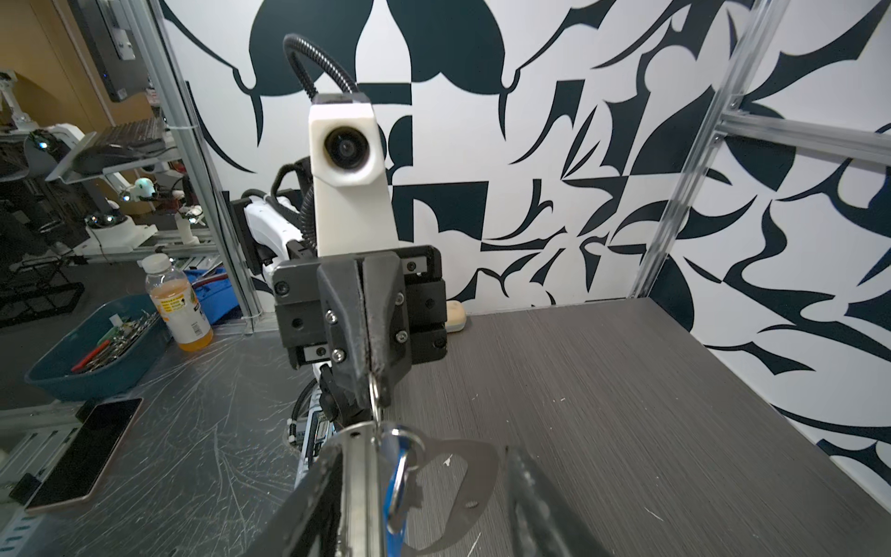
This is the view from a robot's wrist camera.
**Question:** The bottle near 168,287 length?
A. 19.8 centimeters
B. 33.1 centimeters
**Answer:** A.

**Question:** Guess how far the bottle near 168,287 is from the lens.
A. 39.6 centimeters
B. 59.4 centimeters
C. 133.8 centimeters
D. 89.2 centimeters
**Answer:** B.

